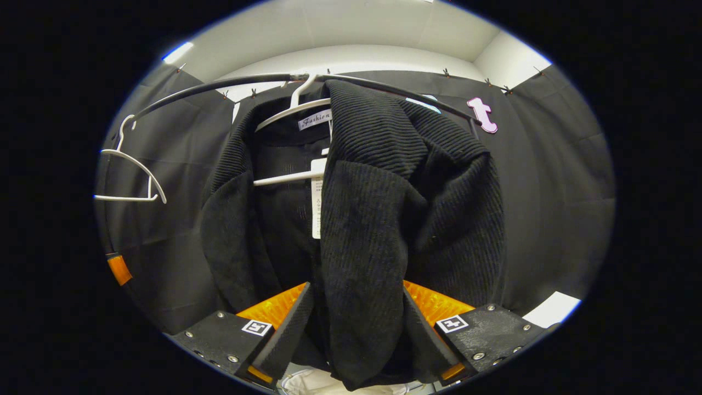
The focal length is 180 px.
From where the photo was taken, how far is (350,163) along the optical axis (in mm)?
123

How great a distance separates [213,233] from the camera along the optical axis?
0.507 ft

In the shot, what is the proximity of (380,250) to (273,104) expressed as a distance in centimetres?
24.6

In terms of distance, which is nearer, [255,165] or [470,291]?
[470,291]

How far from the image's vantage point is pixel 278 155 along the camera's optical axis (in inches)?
8.20

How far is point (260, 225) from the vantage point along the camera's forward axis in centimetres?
20.6

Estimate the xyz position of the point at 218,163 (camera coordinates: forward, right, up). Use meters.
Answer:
(0.172, -0.171, 0.055)

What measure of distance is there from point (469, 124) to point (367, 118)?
0.388 meters

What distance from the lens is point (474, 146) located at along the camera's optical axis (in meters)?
0.111

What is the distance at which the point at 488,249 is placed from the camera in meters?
0.105

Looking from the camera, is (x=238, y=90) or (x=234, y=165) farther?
(x=238, y=90)

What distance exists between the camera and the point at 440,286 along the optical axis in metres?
0.125

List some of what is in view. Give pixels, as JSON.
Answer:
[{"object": "white hanger", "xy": [290, 109]}]

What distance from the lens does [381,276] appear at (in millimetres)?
107

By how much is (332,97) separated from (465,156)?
0.131m

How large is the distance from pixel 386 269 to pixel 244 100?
4.935ft

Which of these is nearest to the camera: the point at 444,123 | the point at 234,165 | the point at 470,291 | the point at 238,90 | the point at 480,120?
the point at 470,291

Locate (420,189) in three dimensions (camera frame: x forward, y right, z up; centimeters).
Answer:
(13.4, 5.6, 1.1)
